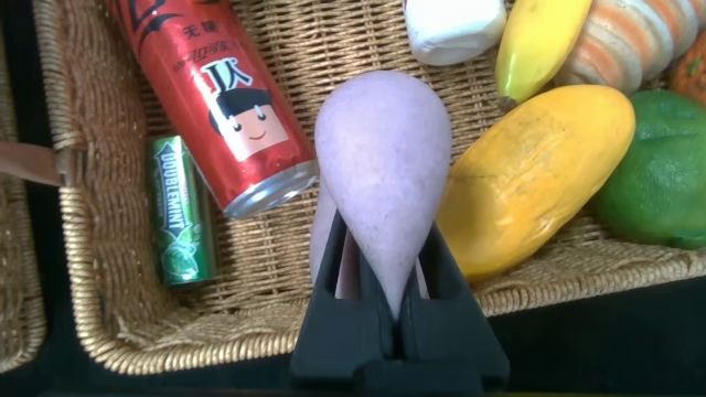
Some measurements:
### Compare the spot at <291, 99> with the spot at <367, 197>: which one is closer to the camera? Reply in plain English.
The spot at <367, 197>, I think.

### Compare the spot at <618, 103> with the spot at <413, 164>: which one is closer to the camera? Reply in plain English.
The spot at <413, 164>, I think.

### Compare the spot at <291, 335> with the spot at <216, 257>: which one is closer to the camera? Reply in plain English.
The spot at <291, 335>, I think.

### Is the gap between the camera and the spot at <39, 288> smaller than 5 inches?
No.

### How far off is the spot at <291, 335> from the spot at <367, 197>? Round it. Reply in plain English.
Around 4 inches.

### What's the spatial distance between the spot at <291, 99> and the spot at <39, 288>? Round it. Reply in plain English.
Approximately 8 inches.

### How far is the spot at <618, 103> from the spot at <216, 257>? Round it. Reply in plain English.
Approximately 8 inches.

